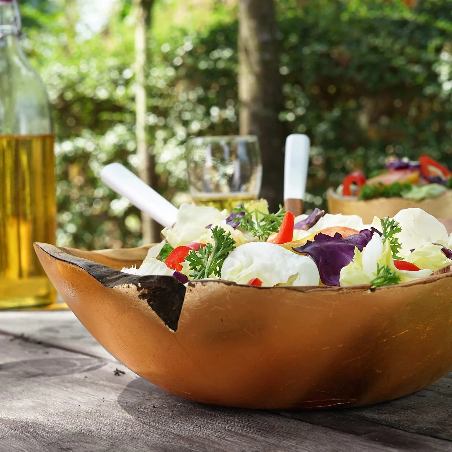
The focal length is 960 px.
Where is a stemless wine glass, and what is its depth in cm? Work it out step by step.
Position in the image: (224, 170)
Endpoints: (188, 172), (262, 167)
Size in pixels = √((262 - 188)² + (172 - 167)²) = 74 px
Physical size ≈ 8.6 cm
Depth = focal length · physical size / size in pixels = 960 · 8.6 / 74 = 111.6 cm
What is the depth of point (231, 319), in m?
0.628
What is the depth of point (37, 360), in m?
0.866
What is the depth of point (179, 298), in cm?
63.3
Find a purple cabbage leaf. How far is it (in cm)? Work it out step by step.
Position in the image: (334, 252)
Endpoints: (314, 262), (378, 231)
Size in pixels = √((378 - 314)² + (262 - 231)²) = 71 px
Physical size ≈ 5.0 cm
Depth = focal length · physical size / size in pixels = 960 · 5.0 / 71 = 67.6 cm
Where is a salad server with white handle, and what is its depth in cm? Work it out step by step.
Position in the image: (295, 172)
Endpoints: (293, 213), (298, 133)
Size in pixels = √((298 - 293)² + (213 - 133)²) = 80 px
Physical size ≈ 7.7 cm
Depth = focal length · physical size / size in pixels = 960 · 7.7 / 80 = 92.4 cm
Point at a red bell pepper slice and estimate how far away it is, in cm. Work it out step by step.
Position in the image: (180, 255)
Endpoints: (167, 266), (197, 242)
Size in pixels = √((197 - 167)² + (266 - 242)²) = 38 px
Physical size ≈ 2.9 cm
Depth = focal length · physical size / size in pixels = 960 · 2.9 / 38 = 73.3 cm
